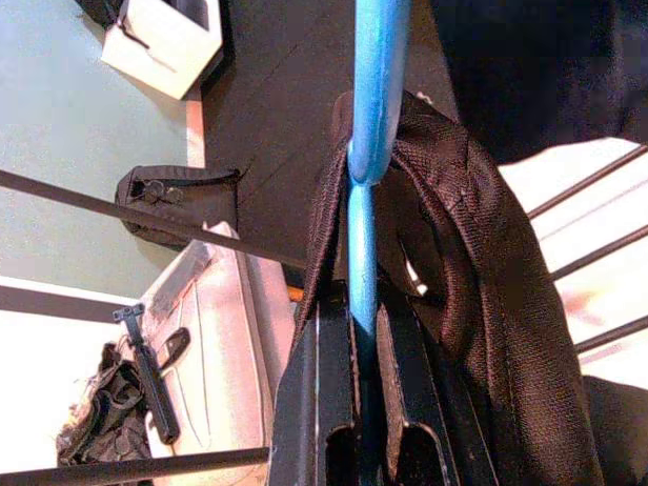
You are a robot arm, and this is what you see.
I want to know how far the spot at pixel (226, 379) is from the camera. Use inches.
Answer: 31.7
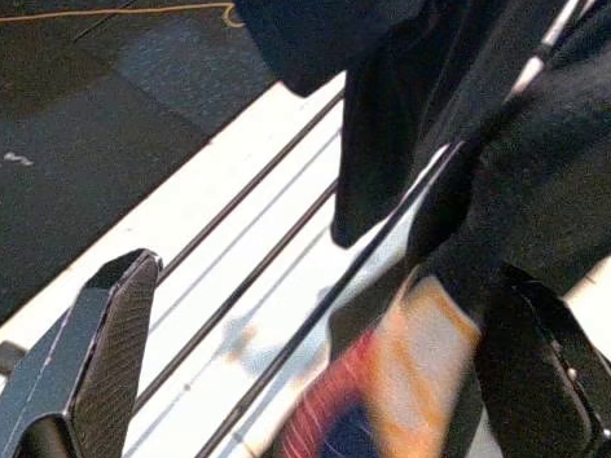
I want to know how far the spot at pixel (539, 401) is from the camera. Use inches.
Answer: 3.2
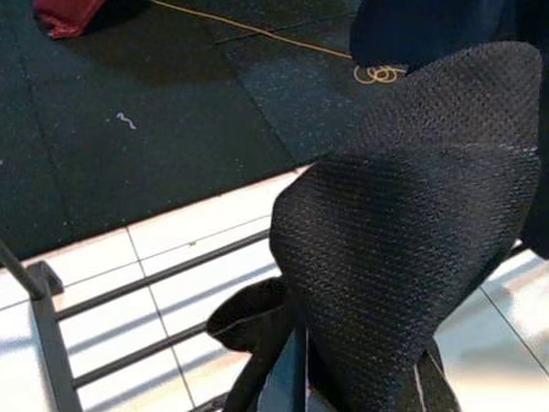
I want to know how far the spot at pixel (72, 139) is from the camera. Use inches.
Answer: 43.2
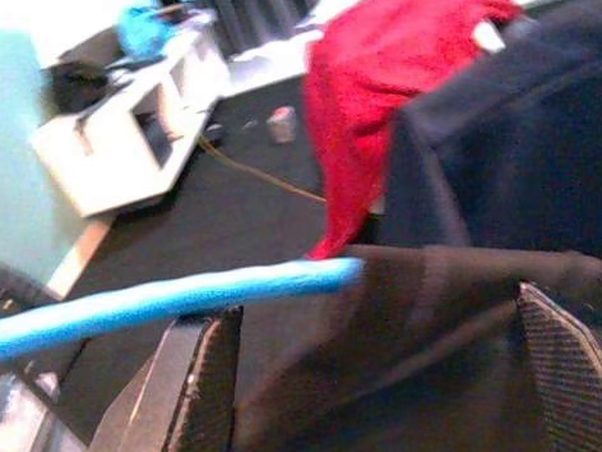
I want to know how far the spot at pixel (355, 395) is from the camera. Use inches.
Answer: 4.2
